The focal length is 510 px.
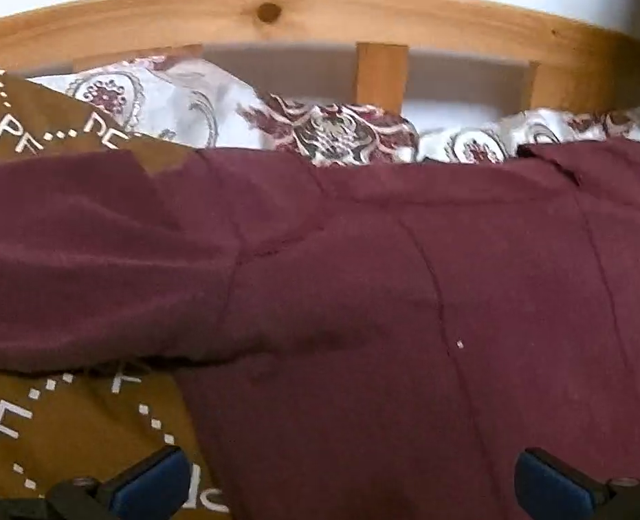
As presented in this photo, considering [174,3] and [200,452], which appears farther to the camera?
[174,3]

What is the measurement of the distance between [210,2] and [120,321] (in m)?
0.312

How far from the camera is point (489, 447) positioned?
0.216 meters

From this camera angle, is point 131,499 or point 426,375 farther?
point 426,375

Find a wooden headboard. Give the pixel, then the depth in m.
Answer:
(280, 16), 0.416 m

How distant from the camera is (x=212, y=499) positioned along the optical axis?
19.6 centimetres

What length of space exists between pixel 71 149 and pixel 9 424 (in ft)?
0.577

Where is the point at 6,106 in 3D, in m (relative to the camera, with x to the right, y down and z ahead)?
(-0.195, -0.101, 0.265)

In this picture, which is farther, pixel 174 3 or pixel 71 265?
pixel 174 3

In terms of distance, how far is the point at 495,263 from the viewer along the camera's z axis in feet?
0.977

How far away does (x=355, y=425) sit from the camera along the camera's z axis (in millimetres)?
223

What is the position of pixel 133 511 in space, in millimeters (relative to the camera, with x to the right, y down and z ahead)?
(-42, 54, 97)

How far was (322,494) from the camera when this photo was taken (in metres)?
0.196

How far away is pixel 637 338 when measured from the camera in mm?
267

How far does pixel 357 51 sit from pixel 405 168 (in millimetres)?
147

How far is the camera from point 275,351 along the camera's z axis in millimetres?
244

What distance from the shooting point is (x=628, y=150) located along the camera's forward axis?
0.380 meters

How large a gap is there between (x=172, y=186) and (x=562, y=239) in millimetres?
255
